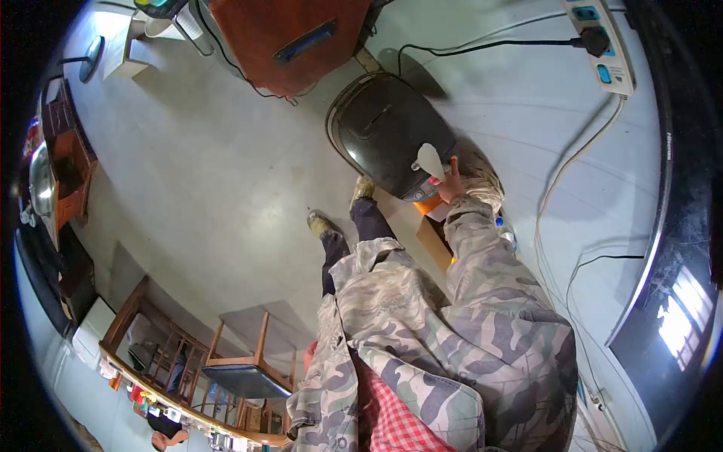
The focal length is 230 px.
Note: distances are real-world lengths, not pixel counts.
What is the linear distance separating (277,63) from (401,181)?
42.7 cm

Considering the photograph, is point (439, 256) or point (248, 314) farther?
point (248, 314)

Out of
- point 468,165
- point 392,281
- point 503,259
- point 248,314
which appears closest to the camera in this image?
point 503,259

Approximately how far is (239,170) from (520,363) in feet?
3.740

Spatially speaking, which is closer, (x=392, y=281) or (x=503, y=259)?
(x=503, y=259)

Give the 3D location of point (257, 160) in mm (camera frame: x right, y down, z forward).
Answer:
(-522, -322, 942)

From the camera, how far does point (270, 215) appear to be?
41.22 inches

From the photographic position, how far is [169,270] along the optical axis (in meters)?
1.114

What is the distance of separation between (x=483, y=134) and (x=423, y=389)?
63.8cm

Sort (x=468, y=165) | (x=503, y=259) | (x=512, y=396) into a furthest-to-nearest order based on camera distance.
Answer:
(x=468, y=165), (x=503, y=259), (x=512, y=396)

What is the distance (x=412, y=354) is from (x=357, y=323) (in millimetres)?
138

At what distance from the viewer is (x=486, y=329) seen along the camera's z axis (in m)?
0.210

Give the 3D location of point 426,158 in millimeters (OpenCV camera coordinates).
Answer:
(138, -181, 557)

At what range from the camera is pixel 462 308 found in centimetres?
26.7

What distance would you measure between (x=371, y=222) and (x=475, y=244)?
1.731 ft

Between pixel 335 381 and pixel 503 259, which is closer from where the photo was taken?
pixel 335 381

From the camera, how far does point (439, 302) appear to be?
462 millimetres

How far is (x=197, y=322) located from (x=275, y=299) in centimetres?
75.3

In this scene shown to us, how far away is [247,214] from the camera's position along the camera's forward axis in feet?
3.256

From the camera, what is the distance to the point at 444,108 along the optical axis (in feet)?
2.179

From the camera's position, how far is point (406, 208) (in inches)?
47.62

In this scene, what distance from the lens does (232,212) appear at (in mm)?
961

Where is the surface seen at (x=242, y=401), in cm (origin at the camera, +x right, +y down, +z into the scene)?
(-89.9, 119.0, 110.0)
